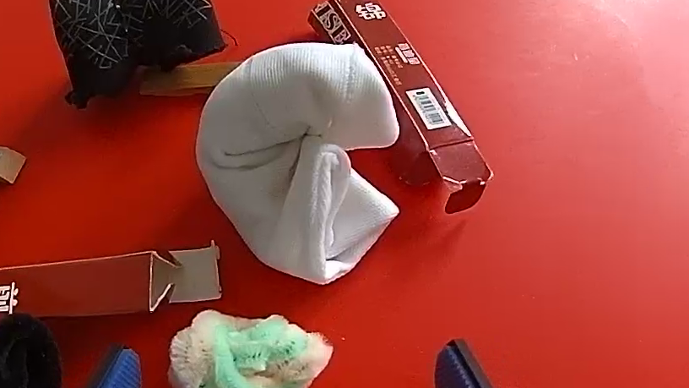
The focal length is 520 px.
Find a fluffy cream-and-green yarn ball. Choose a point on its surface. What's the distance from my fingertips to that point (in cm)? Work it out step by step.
Where the fingertips would meet: pixel (288, 364), depth ~ 12.9 cm
Fluffy cream-and-green yarn ball: pixel (249, 364), depth ~ 11.6 cm
Ahead = object depth - fingertip depth = 11.6 - 12.9 = -1.3 cm
Right of the fingertips ~ -0.9 cm
Down from the fingertips ~ -0.3 cm
Total distance = sqrt(ahead**2 + right**2 + down**2) = sqrt((-1.3)**2 + (-0.9)**2 + (-0.3)**2) = 1.6 cm
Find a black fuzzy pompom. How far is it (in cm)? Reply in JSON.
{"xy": [17, 368], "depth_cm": 11.5}
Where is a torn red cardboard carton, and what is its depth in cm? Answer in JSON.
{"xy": [74, 286], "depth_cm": 13.2}
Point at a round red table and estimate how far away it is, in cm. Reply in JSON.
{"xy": [581, 29], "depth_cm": 18.6}
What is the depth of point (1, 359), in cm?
11.1
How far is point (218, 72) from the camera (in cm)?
17.9
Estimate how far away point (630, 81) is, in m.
0.170
